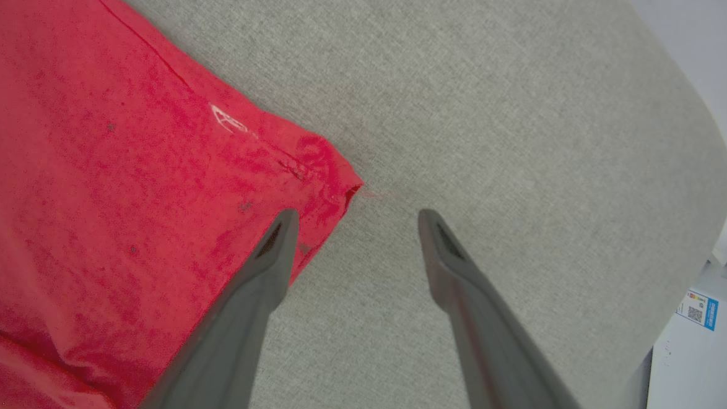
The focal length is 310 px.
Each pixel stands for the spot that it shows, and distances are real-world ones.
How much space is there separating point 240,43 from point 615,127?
0.249 meters

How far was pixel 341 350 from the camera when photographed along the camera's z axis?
7.41 inches

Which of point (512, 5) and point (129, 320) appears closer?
point (129, 320)

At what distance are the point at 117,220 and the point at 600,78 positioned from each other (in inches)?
12.04

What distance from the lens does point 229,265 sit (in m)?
0.158

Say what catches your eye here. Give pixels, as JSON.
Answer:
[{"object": "box", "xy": [688, 376]}, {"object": "code sticker", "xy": [696, 310]}]

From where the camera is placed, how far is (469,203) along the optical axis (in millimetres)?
189

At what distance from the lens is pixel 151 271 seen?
15.2 cm

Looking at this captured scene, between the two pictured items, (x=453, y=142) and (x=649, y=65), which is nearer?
(x=453, y=142)

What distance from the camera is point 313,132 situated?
0.524 ft

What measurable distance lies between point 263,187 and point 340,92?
6.5 cm

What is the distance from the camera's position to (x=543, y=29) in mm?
187

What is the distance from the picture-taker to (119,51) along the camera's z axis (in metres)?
0.133

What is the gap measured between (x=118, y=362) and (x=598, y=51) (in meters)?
0.350

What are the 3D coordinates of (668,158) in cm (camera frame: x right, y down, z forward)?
(23.7, -3.6, 23.1)

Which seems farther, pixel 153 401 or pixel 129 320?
pixel 129 320

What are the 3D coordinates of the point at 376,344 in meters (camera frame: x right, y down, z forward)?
(0.008, 0.088, 0.192)

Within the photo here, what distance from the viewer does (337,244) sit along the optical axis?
6.84 inches
